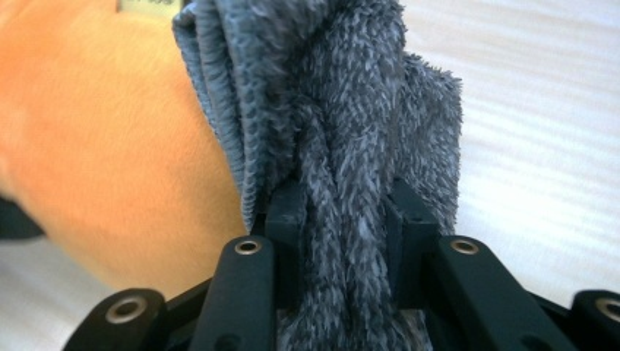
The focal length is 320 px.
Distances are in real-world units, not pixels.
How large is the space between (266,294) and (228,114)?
4.9 centimetres

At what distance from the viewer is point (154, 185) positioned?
9.8 centimetres

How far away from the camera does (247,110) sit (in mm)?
80

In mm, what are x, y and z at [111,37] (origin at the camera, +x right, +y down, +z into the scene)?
(-73, -51, 116)

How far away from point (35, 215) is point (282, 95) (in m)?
0.108

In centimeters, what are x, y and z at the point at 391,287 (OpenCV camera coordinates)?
(2.1, 2.8, 8.0)

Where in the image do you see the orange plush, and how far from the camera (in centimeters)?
(94, 146), 11.5 centimeters

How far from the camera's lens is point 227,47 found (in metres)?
0.079

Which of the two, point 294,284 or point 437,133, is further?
point 437,133

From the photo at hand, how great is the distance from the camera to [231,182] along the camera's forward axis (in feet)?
0.326

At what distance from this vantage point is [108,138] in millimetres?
109

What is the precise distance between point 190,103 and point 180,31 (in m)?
0.021

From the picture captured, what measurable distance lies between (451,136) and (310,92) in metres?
0.066

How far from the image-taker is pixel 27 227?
0.118 m

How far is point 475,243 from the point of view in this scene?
0.073 metres

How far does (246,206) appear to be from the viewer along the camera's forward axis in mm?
91

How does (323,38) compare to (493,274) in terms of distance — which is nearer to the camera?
(493,274)

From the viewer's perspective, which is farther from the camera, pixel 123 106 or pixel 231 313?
pixel 123 106
